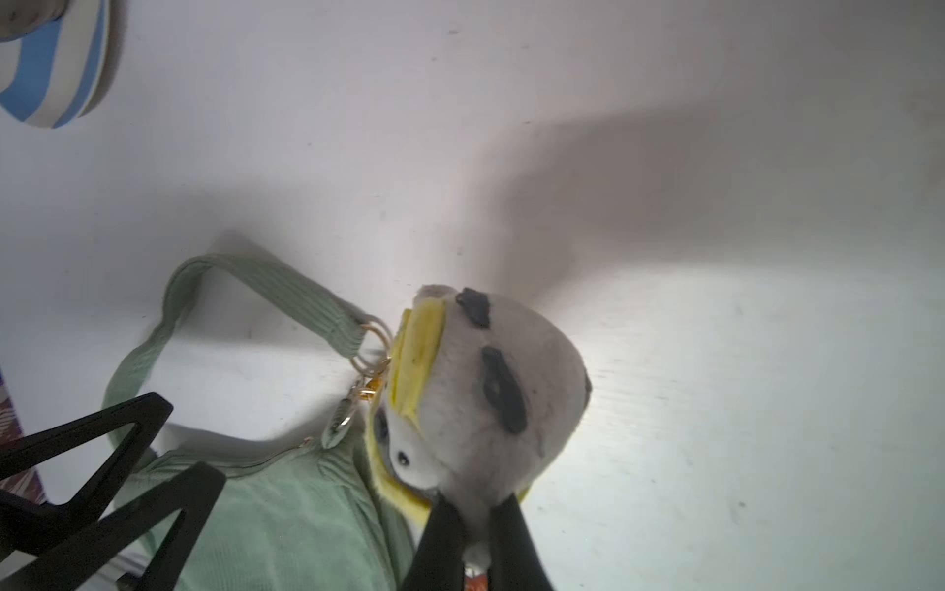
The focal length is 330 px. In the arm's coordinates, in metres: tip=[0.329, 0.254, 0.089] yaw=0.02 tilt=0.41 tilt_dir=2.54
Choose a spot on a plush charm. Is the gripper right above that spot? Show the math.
Plush charm: pixel (460, 450)
Where the gripper would land: (526, 367)
Error right in the image ~ 0.003 m
Error up in the image ~ 0.024 m, after correcting for the viewing angle (in raw pixels, the point is below the landing spot)
Image right, in the arm's axes = (cos(yaw), sin(yaw)) = (cos(0.02), sin(0.02)) = (1.000, 0.020)
Image up, in the arm's axes = (-sin(yaw), cos(yaw)) = (-0.020, 1.000)
Move = error right * image right + error up * image up = 0.003 * (1.000, 0.020) + 0.024 * (-0.020, 1.000) = (0.003, 0.024) m
New position = tip + move = (0.329, 0.254) + (0.003, 0.024) = (0.332, 0.278) m
Distance to move = sqrt(0.003**2 + 0.024**2) = 0.024 m
Lined up (within 0.02 m)? 0.024 >= 0.02, so no
